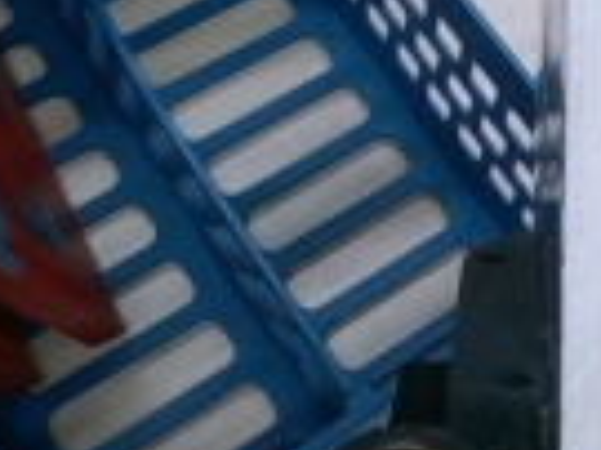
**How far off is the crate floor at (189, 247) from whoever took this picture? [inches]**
Depth: 12.9 inches.

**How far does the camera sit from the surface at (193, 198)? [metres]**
It's about 0.297 metres away.

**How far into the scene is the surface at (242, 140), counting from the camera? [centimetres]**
The surface at (242, 140) sits about 34.2 centimetres away.

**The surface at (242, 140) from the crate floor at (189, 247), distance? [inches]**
1.6 inches

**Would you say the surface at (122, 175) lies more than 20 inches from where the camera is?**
no

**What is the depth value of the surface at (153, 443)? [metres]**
The surface at (153, 443) sits about 0.306 metres away.

